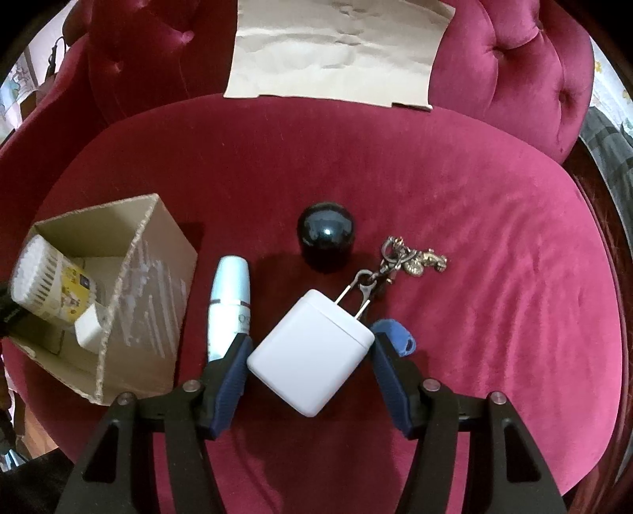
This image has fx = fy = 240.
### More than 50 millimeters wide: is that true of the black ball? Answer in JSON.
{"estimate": false}

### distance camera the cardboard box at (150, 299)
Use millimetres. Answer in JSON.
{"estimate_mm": 112}

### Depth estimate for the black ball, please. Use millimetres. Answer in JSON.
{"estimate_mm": 139}

